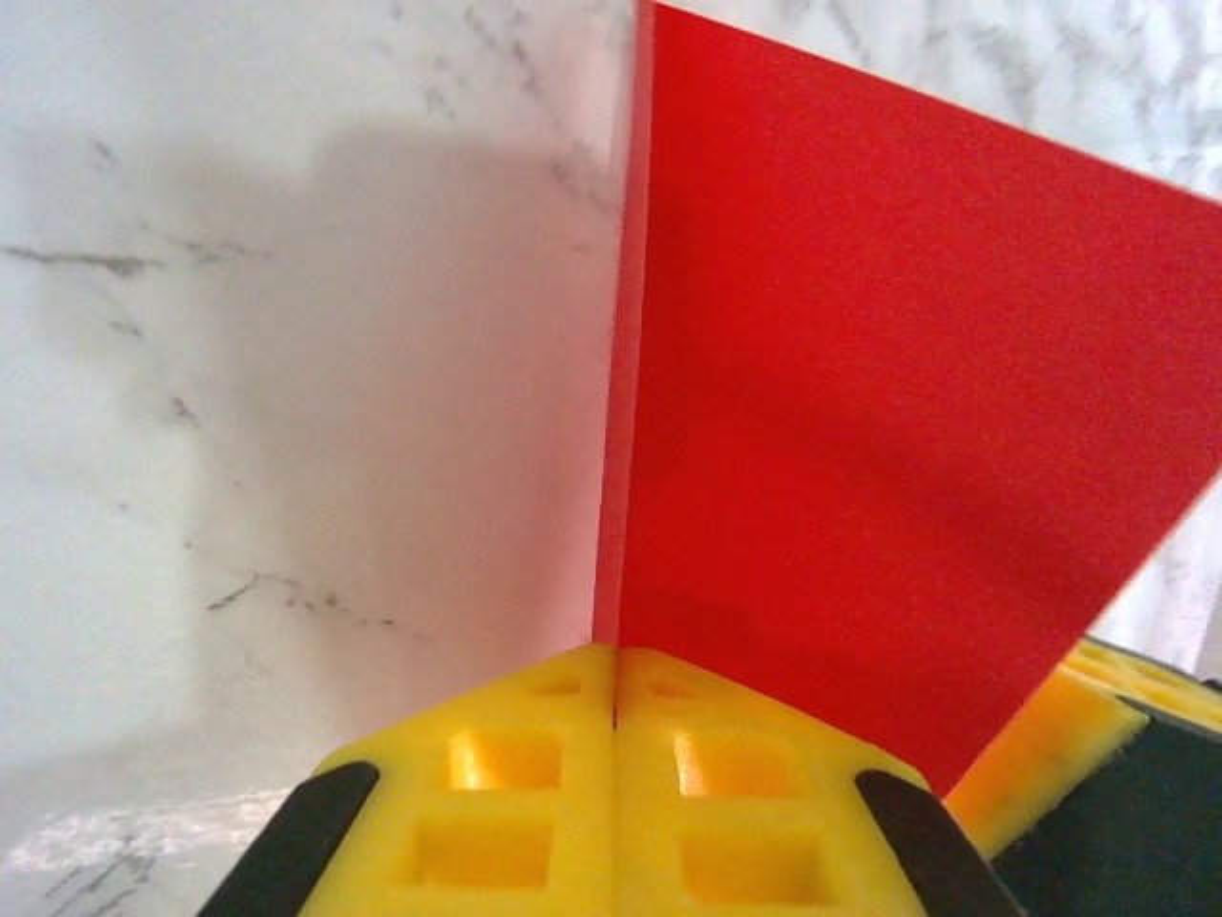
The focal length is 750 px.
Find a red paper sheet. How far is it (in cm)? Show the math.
Location: (927, 333)
Endpoints: (619, 325), (1166, 530)
Span in the image = sqrt((1166 - 619)^2 + (530 - 325)^2) = 584 px
Actual span ≈ 7.9 cm
Depth = focal length * actual span / span in the image = 750 * 7.9 / 584 = 10.1 cm
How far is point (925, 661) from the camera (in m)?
0.112
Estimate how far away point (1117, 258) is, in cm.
8.9
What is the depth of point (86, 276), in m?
0.073
